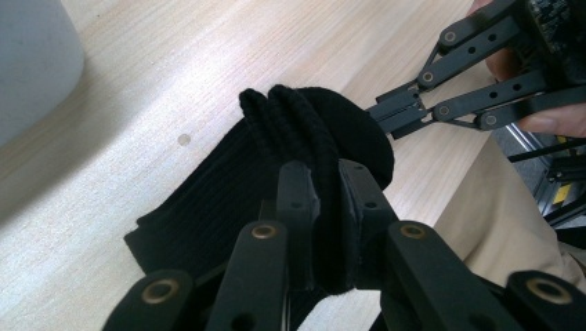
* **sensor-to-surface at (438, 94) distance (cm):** 21.9
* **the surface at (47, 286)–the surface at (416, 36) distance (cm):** 26.3
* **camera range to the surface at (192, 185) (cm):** 13.9
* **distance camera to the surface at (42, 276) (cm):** 13.0
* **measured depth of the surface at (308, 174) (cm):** 10.0
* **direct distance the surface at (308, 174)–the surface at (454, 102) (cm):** 10.7
